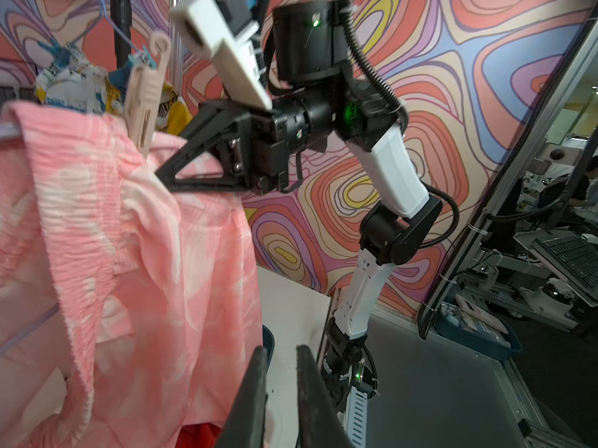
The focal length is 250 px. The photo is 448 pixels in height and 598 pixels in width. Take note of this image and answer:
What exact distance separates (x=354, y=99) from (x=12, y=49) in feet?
2.18

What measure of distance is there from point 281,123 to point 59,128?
140mm

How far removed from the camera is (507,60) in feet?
1.98

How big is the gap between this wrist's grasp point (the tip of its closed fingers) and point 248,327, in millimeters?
184

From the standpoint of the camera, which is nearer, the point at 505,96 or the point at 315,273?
the point at 505,96

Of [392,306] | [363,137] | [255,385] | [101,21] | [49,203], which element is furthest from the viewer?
[392,306]

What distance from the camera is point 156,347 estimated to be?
19.8 cm

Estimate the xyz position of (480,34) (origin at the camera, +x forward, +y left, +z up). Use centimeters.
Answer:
(59.7, -40.9, 40.3)

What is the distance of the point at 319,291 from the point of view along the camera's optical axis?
3.168ft

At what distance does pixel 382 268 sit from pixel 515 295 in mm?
1077

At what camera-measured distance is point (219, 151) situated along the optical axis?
0.21 m

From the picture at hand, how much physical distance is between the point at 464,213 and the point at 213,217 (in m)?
0.74

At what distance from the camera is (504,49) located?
59.7 centimetres

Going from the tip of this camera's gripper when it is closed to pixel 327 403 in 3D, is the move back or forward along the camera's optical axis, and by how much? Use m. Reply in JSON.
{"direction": "back", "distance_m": 0.026}

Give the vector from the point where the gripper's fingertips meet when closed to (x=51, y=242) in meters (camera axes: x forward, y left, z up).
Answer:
(0.021, 0.117, 0.040)

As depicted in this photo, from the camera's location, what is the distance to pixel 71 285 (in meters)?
0.13

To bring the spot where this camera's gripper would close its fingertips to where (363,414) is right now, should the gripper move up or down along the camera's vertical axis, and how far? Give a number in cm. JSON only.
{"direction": "down", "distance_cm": 34.7}

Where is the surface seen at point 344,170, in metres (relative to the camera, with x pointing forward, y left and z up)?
(0.778, -0.135, 0.154)

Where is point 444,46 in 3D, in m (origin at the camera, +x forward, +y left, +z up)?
(0.618, -0.342, 0.395)

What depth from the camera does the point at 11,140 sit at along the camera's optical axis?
0.11 metres

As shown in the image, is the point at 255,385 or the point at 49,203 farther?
the point at 49,203

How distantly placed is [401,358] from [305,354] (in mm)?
762

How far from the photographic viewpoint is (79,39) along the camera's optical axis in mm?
532

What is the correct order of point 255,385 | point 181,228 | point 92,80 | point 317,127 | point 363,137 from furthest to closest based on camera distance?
1. point 92,80
2. point 363,137
3. point 317,127
4. point 181,228
5. point 255,385

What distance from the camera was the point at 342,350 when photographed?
0.55 m

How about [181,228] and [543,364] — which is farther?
[543,364]

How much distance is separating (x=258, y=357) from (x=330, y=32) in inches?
10.11
